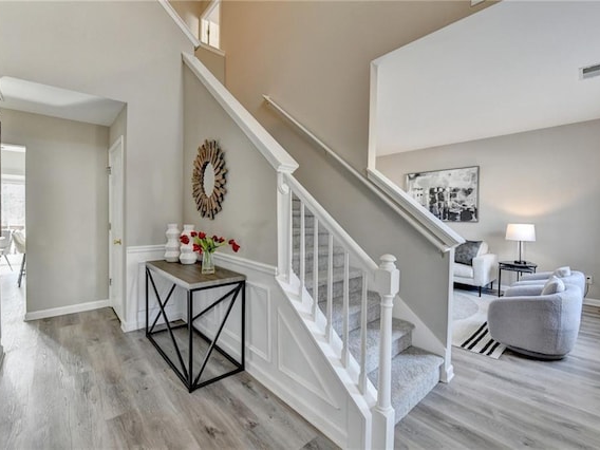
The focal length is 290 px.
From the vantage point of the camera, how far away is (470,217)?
17.4ft

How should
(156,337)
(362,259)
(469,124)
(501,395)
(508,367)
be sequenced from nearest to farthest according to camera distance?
(362,259), (501,395), (508,367), (156,337), (469,124)

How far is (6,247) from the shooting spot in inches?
295

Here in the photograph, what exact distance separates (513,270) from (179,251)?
4.76 meters

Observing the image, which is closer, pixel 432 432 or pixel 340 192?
pixel 432 432

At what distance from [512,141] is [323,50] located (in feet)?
12.3

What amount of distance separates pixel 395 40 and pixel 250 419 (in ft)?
9.86

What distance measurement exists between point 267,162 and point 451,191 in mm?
4672

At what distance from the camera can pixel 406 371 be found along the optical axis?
198 cm

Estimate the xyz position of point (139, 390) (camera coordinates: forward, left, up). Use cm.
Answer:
(209, 113, -117)

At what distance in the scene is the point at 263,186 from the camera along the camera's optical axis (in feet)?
6.98

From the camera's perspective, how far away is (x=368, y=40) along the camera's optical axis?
2.62m

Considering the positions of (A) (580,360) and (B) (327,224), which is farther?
(A) (580,360)

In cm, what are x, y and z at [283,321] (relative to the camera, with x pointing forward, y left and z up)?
(196, 11, -65)

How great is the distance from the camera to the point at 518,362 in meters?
2.47

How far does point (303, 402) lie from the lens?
1.81 metres

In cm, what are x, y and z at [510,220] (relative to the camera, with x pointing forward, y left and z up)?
(485, -358, 8)

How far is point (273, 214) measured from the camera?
2.04 m

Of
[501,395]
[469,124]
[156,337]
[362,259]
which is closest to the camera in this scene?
[362,259]

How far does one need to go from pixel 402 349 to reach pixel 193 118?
10.1ft

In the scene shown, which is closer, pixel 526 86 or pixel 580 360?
pixel 580 360

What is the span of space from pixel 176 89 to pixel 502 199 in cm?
526

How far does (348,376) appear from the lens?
5.14ft
